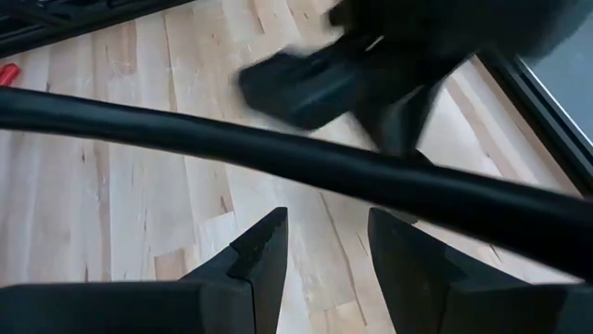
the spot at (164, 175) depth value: 33 centimetres
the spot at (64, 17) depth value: 42 centimetres
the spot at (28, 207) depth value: 33 centimetres
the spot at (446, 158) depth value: 30 centimetres
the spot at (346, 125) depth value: 33 centimetres
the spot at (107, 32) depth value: 44 centimetres
